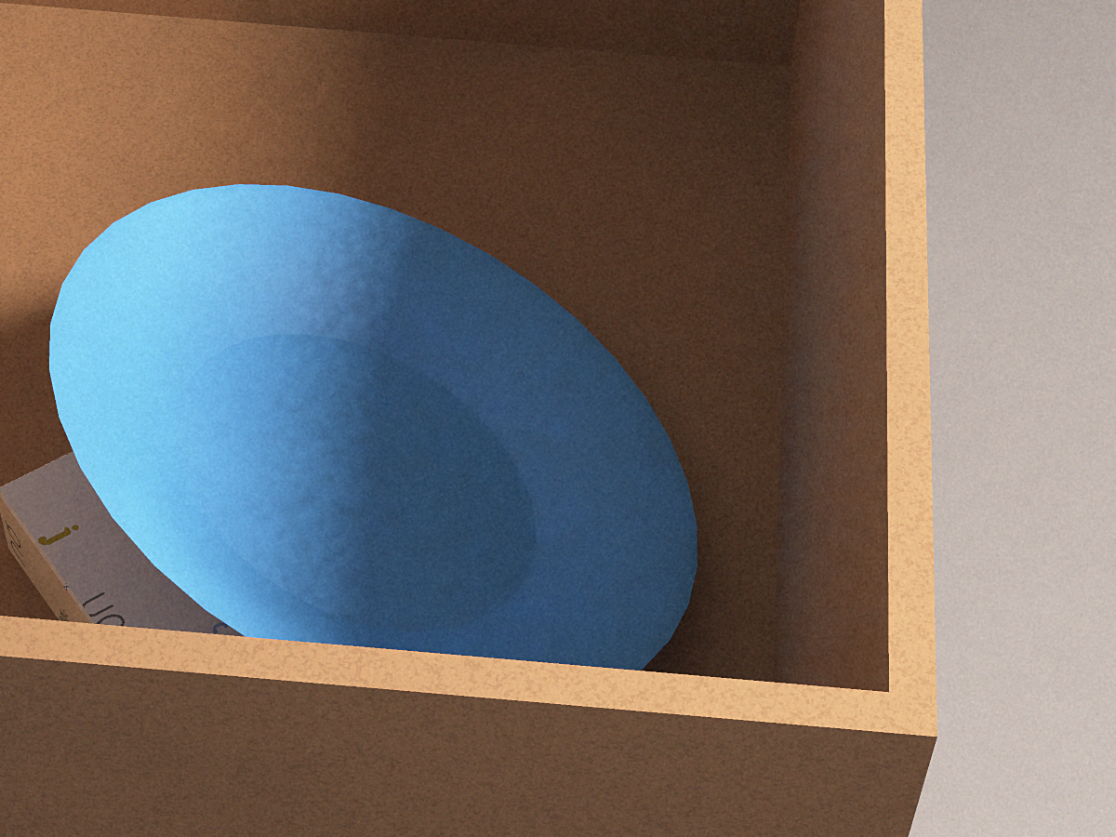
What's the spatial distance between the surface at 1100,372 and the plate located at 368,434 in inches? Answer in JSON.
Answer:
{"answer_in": 46.8}
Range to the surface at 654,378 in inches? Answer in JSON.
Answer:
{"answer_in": 28.5}
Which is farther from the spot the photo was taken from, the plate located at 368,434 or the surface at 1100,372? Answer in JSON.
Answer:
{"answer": "surface at 1100,372"}
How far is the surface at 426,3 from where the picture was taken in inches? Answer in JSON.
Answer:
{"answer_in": 31.5}
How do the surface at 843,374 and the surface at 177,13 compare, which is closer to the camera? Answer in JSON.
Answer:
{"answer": "surface at 843,374"}
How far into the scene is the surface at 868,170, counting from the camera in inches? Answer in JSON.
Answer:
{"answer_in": 20.1}
